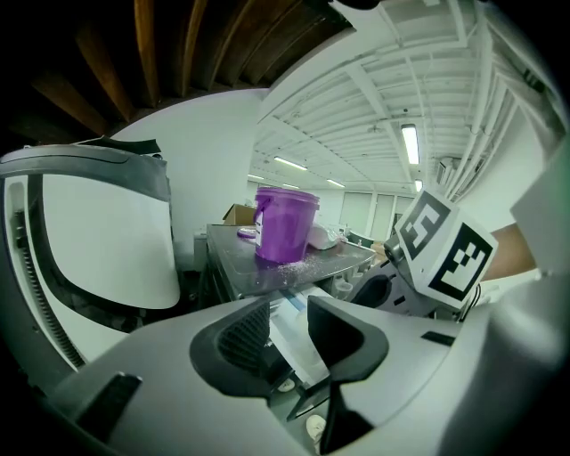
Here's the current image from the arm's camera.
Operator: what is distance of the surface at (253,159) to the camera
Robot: 421.5 centimeters
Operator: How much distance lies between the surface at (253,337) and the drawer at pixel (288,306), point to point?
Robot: 17.9 centimeters
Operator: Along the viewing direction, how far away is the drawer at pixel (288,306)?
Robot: 24.6 centimeters
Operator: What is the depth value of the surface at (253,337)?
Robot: 8.4 centimeters
